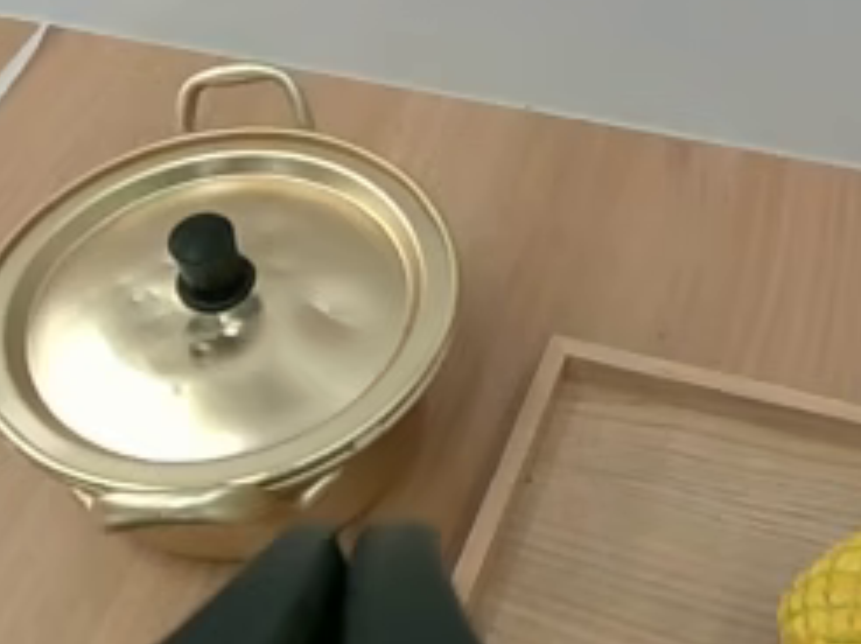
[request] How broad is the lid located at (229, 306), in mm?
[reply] 163 millimeters.
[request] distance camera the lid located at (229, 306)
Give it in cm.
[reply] 46.4 centimeters.
